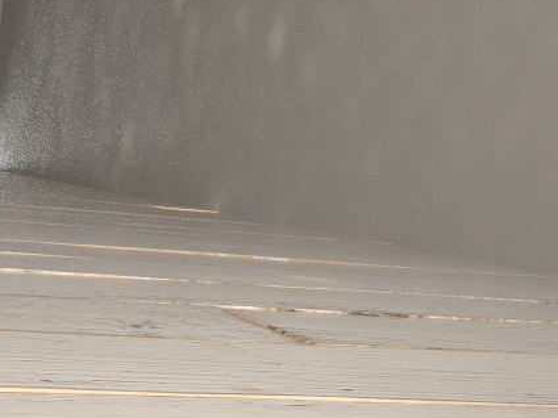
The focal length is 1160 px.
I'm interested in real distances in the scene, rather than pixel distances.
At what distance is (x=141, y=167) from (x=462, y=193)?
5.23 feet

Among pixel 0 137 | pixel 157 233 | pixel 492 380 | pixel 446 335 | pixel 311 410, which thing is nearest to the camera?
pixel 311 410

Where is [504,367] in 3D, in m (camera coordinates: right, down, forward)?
(0.13, 0.09, 0.71)

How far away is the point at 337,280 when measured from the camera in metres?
1.17

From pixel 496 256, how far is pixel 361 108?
49 centimetres

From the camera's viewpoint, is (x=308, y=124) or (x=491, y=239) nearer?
(x=491, y=239)

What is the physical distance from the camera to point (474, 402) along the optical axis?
582mm

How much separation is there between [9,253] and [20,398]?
0.66 metres

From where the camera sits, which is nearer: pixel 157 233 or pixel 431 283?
pixel 431 283

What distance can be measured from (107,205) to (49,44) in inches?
85.1

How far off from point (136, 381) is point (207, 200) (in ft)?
7.47

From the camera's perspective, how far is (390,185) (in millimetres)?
2038

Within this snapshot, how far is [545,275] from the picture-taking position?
1.59 metres

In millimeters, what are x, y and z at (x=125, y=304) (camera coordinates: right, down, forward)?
(-107, 66, 813)

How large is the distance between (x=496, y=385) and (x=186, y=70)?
2433 millimetres

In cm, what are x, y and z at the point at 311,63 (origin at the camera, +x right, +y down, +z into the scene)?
(7, -29, 234)

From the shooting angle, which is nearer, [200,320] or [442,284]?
[200,320]

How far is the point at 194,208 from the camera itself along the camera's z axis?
2710mm

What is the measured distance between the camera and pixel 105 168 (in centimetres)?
360

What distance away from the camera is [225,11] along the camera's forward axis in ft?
9.14

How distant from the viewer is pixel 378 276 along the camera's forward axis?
4.17 feet

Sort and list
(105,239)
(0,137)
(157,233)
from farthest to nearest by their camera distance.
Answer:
(0,137) > (157,233) > (105,239)

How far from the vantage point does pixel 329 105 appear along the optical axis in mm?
2260
